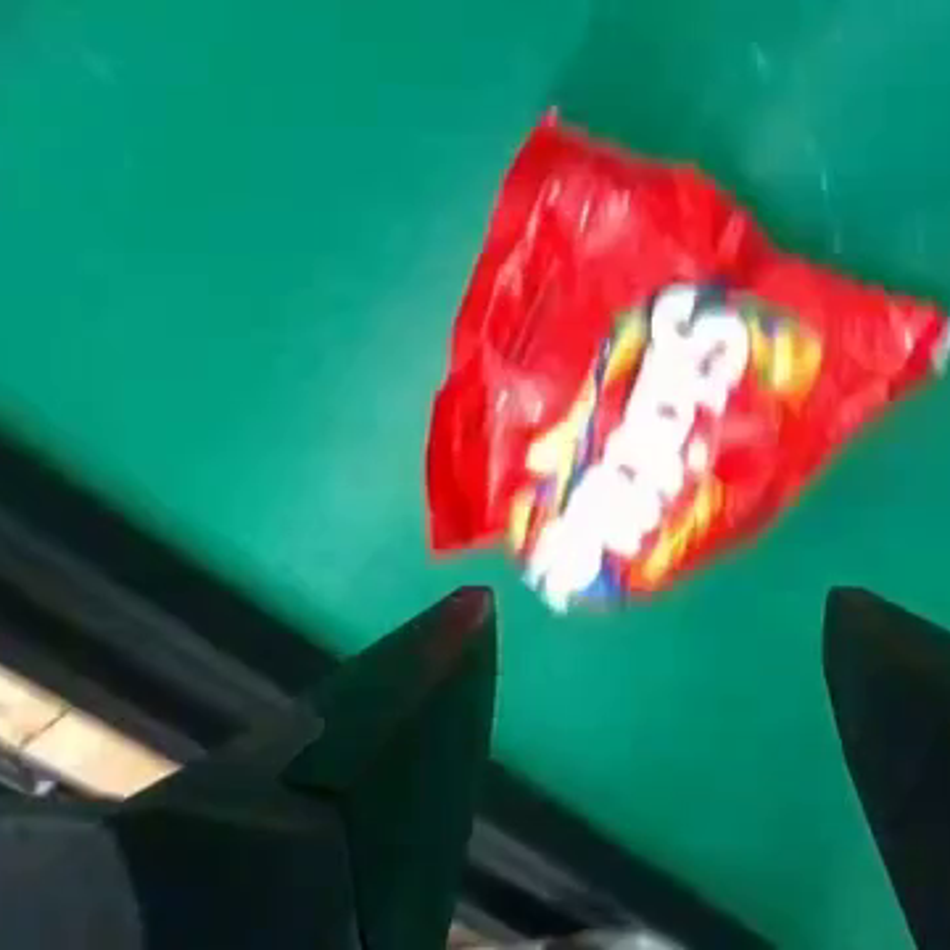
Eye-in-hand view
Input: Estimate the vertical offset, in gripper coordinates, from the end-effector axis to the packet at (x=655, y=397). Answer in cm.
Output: Move 2.4 cm up.
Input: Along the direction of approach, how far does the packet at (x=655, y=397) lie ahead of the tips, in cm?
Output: It's 2.6 cm.
